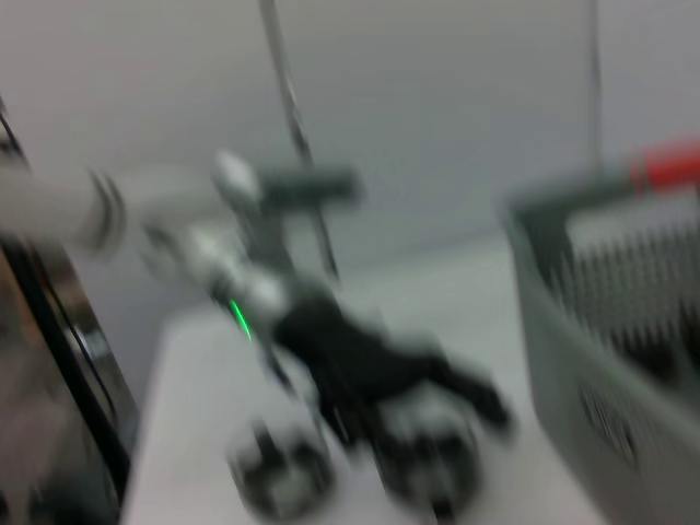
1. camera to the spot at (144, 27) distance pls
71cm
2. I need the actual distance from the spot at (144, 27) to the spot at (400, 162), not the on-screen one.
32cm
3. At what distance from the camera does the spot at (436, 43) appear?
75cm
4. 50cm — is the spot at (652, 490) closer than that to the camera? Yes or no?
Yes
